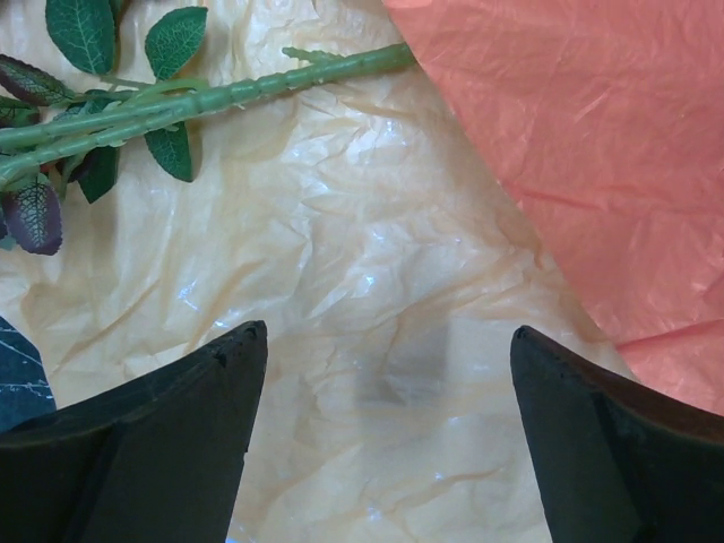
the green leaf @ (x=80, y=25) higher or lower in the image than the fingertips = higher
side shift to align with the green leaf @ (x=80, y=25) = left: 11.2 cm
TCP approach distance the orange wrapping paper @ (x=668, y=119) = 6.1 cm
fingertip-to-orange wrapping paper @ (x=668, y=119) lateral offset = right: 9.4 cm
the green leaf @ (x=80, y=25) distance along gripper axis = 10.1 cm
